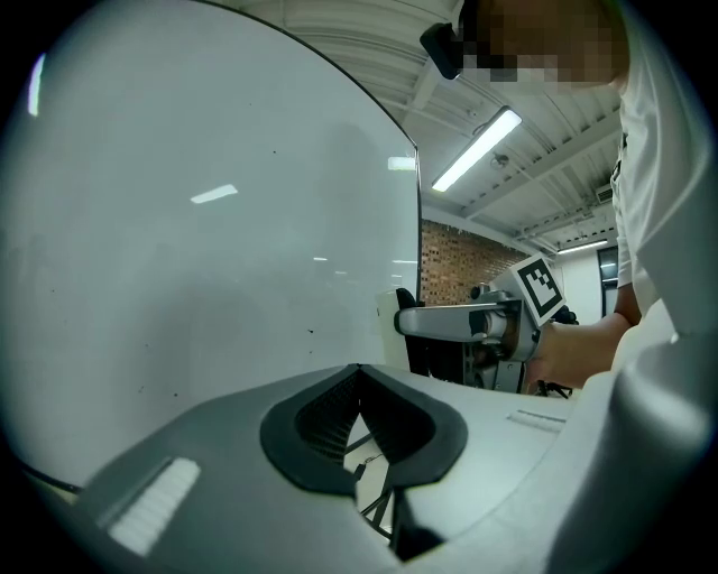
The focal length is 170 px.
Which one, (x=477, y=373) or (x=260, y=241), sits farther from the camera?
(x=260, y=241)

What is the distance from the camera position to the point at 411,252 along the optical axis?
1.487ft

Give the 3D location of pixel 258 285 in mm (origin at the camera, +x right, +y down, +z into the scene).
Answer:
(-118, 0, 180)

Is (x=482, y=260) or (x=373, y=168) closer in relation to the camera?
(x=373, y=168)

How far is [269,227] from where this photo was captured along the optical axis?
18.9cm

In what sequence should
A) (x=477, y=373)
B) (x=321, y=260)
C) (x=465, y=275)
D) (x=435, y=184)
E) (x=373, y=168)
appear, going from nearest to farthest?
(x=477, y=373) < (x=321, y=260) < (x=373, y=168) < (x=435, y=184) < (x=465, y=275)

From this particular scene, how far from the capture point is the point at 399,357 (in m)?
0.149

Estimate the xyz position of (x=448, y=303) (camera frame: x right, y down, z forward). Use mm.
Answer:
(1330, 276, 2381)

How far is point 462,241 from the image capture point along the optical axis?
248.5 cm

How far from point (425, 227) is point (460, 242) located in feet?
2.218

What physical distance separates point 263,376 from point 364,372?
6.17 inches

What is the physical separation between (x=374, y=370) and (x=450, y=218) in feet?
9.911

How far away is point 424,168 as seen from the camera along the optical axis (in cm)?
181.3

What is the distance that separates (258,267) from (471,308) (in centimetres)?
22.6

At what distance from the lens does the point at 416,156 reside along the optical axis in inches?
20.71

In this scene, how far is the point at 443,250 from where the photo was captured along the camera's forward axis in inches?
94.81

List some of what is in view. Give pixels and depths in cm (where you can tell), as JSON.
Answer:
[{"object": "brick wall", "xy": [460, 264], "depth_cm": 245.0}, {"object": "whiteboard", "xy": [203, 225]}, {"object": "ceiling strip light", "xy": [477, 149], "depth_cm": 105.9}]

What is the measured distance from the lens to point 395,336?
154 mm
